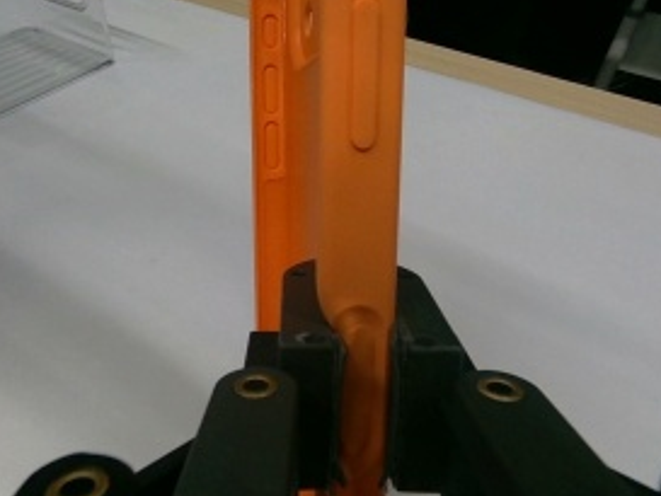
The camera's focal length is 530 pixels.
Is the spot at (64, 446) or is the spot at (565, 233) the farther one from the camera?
the spot at (565, 233)
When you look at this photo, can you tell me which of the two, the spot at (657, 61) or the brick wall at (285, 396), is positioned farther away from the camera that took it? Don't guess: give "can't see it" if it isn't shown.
can't see it
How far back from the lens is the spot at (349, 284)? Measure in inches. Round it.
3 inches
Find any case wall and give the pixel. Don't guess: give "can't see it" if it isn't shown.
(345, 156)
